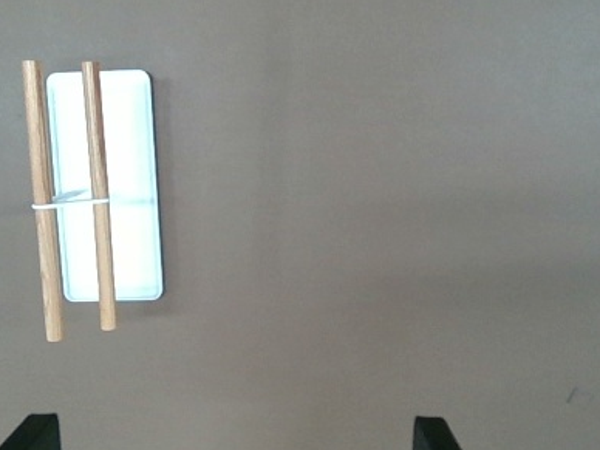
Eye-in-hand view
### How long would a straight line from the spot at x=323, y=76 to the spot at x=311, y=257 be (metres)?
0.190 m.

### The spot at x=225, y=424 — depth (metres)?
0.666 m.

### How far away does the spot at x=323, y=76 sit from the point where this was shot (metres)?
0.620 m.

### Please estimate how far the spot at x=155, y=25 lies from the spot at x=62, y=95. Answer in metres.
0.119 m.

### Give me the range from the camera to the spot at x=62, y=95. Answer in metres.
0.606 m.

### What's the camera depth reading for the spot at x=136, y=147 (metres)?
0.620 m.

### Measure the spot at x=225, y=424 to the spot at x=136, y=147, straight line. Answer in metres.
0.320 m.

